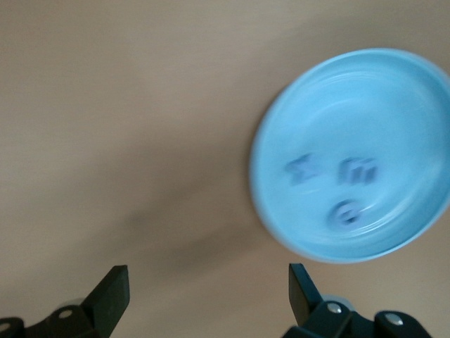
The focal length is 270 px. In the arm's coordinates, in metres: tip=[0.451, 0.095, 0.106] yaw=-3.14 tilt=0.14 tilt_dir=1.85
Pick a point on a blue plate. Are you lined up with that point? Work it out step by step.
Blue plate: at (394, 105)
Going straight down, the gripper lands at: (210, 202)
Gap right in the picture ≈ 0.173 m
Gap up in the picture ≈ 0.093 m
Picture right, in the arm's axes = (cos(yaw), sin(yaw)) = (cos(-3.14), sin(-3.14)) = (-1.000, -0.002)
Picture up, in the arm's axes = (-sin(yaw), cos(yaw)) = (0.002, -1.000)
Move = gap right * picture right + gap up * picture up = 0.173 * (-1.000, -0.002) + 0.093 * (0.002, -1.000) = (-0.173, -0.093) m
Goal = tip + move = (0.451, 0.095) + (-0.173, -0.093) = (0.278, 0.002) m
Distance to move = sqrt((-0.173)^2 + (-0.093)^2) = 0.196 m
Lined up (within 0.02 m)? 0.196 >= 0.02, so no
